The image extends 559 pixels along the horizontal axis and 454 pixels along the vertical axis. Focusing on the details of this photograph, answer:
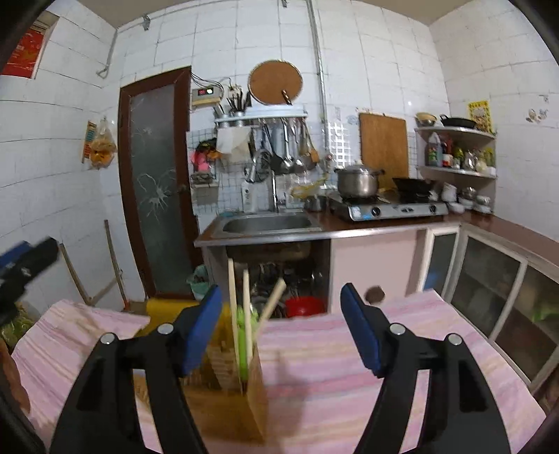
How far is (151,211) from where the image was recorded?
4.663 feet

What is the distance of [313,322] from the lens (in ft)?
1.233

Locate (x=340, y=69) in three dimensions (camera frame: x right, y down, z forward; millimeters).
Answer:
(443, -1168, 1207)

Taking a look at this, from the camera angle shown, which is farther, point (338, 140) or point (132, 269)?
point (132, 269)

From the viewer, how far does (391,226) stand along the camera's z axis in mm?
945

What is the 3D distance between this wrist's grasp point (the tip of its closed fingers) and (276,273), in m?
1.236

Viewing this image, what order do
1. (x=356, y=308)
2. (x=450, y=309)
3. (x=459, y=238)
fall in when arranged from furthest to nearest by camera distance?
(x=459, y=238) → (x=450, y=309) → (x=356, y=308)

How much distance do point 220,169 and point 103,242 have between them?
1171 millimetres

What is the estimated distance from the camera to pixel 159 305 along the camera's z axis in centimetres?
20.0

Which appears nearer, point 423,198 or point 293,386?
point 293,386

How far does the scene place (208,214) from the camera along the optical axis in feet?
4.698

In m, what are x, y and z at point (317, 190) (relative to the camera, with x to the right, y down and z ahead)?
(0.245, -0.259, 1.399)

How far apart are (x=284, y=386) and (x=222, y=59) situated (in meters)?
1.723

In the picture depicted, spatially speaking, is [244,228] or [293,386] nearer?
[293,386]

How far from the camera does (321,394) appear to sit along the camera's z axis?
22.5 cm

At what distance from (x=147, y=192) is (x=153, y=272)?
66.4 centimetres

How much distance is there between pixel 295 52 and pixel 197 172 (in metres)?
1.116

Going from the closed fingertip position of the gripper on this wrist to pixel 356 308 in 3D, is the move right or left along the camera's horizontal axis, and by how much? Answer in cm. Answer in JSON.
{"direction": "right", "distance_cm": 3.4}

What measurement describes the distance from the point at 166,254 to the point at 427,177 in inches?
86.55

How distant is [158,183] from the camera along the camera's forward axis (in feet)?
4.487

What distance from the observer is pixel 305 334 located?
1.138 ft

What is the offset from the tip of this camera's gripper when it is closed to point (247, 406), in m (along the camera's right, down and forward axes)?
(-0.028, 0.109, 0.003)

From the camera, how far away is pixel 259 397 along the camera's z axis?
17.6cm

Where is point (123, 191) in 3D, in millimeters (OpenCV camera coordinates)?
(-1223, -295, 1344)

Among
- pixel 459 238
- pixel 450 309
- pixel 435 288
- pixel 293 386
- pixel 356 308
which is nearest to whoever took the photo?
pixel 356 308

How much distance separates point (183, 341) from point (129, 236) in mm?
1819

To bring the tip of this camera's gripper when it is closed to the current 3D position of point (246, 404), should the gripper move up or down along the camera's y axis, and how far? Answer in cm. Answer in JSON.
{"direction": "down", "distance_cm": 10.6}
